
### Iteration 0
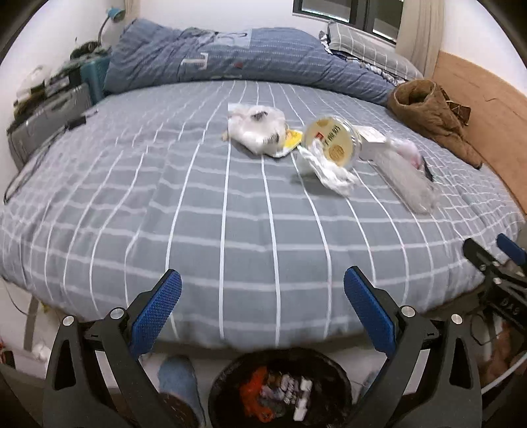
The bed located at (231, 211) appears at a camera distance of 0.207 m.
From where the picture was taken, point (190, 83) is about 0.740 m away.
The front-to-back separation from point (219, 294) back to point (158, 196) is 0.048 m.
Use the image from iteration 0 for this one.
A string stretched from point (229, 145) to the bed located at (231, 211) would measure 0.142 m.

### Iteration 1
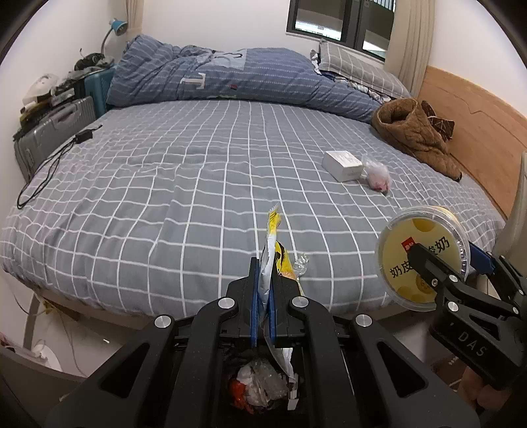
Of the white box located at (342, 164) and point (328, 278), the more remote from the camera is the white box located at (342, 164).
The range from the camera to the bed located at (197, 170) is 0.372 m.
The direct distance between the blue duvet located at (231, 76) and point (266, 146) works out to 0.579 m.
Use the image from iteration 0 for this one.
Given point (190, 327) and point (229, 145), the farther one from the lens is point (229, 145).
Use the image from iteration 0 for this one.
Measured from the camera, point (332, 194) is 0.243 m away.
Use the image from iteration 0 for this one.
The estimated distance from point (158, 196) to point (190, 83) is 0.820 m.
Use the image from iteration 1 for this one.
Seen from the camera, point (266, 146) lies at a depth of 0.496 m.
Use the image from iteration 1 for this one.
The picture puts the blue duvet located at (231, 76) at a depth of 0.779 m.
